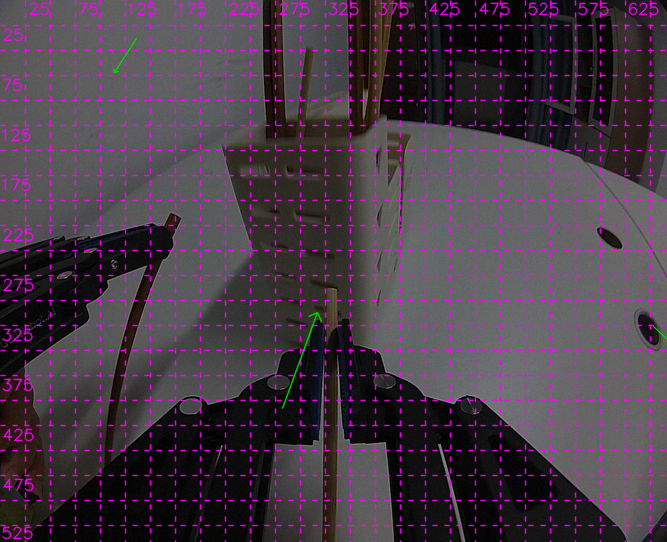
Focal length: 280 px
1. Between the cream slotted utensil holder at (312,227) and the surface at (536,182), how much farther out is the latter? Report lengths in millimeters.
299 millimetres
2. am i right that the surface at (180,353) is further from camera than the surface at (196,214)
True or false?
False
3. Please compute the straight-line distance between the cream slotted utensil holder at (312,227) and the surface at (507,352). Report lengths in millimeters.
203 millimetres
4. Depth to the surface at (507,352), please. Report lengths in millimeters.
209 millimetres
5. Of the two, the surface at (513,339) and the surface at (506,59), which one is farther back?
The surface at (506,59)
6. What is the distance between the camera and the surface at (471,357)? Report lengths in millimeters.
212 millimetres
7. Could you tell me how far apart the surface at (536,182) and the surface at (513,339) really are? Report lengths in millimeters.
410 millimetres
